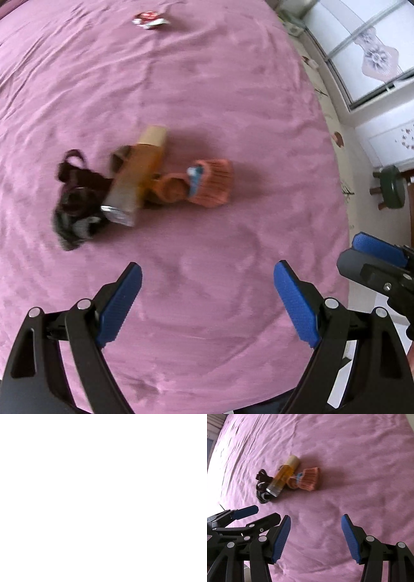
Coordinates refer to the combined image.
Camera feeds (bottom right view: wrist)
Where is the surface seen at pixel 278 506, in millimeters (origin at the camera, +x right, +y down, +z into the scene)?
(-98, 27, 336)

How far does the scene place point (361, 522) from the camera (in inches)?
8.92

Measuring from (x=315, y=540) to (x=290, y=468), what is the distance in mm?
199

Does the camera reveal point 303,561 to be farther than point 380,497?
Yes

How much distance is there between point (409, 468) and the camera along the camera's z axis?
7.21 inches

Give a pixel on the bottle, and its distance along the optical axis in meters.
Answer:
[284,477], 0.292 meters

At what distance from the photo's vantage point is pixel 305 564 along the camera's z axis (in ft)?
0.906

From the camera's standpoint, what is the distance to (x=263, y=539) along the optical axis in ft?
0.265

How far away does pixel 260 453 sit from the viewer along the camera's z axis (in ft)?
1.382

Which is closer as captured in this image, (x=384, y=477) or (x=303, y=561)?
(x=384, y=477)

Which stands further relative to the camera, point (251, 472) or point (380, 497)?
point (251, 472)

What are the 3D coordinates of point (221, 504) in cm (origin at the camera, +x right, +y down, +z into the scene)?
(-62.3, 6.0, 61.0)

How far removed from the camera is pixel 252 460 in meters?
0.445

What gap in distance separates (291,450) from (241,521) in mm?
386

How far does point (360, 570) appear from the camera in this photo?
0.682ft

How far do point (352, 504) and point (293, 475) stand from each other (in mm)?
178

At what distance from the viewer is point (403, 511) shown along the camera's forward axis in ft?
0.611

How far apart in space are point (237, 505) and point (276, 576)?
366 millimetres
